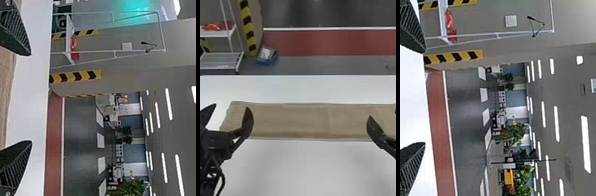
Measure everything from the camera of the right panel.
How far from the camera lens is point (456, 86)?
3.765 metres

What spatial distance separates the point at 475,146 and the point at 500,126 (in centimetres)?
478.0

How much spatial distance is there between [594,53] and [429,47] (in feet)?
7.406

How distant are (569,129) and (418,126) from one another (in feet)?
17.016

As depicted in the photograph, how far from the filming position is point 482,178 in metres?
5.548

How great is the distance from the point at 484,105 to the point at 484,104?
0.244ft

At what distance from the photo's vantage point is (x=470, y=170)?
13.932ft

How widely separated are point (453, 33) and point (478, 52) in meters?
0.339

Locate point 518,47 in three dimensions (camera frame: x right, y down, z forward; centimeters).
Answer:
(23.4, -56.8, 199.8)

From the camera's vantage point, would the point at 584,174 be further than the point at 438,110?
Yes

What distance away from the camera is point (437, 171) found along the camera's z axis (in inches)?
99.22

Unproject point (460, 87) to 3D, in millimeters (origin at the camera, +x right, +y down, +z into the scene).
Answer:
(-860, -250, 3995)

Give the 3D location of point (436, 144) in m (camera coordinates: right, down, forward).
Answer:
(-0.904, 0.676, 2.575)

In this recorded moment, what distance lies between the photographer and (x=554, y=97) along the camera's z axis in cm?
644.4

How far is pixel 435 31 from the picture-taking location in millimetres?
2036

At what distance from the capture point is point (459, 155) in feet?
11.624

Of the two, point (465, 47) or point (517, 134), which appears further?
point (517, 134)

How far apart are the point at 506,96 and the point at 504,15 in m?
9.179

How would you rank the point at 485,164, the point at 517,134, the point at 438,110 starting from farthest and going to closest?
the point at 517,134 → the point at 485,164 → the point at 438,110

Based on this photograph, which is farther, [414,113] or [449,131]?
[449,131]

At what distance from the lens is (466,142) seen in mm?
4165

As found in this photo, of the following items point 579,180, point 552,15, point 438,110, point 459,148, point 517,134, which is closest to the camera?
point 552,15

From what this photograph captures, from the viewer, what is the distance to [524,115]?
11054 millimetres
